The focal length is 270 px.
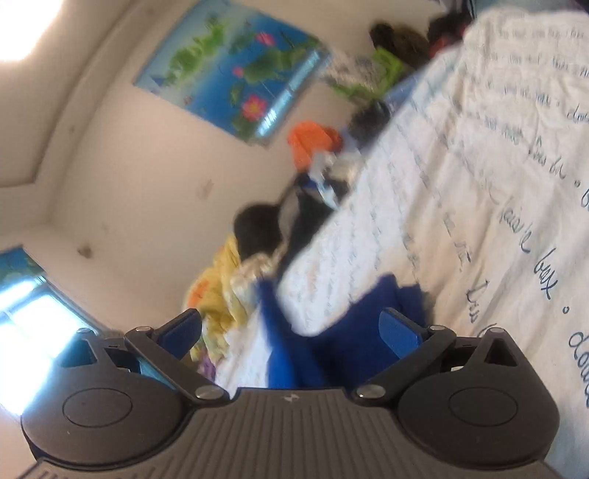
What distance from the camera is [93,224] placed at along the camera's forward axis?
2.382 m

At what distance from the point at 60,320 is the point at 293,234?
2.997 metres

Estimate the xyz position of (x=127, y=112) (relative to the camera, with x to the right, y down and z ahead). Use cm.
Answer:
(-167.9, -137.8, 219.8)

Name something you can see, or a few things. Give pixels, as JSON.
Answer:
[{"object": "window", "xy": [34, 313]}]

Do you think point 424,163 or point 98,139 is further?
point 98,139

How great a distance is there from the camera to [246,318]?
3.597 feet

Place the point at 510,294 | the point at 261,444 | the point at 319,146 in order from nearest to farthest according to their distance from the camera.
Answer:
the point at 261,444 → the point at 510,294 → the point at 319,146

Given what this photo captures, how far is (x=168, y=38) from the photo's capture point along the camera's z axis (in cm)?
203.6

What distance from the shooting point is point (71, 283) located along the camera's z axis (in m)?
2.460

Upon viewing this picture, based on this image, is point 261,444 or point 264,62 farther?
point 264,62

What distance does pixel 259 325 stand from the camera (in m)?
0.872

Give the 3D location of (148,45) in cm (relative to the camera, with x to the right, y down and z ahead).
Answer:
(-153.3, -216.9, 204.3)

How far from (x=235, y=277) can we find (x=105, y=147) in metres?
2.376

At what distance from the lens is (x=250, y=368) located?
2.342ft

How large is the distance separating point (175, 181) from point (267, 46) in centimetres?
157.1

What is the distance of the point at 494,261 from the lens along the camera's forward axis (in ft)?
0.633

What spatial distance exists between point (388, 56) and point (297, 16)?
103.8 centimetres

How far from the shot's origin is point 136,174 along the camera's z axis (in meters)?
2.328
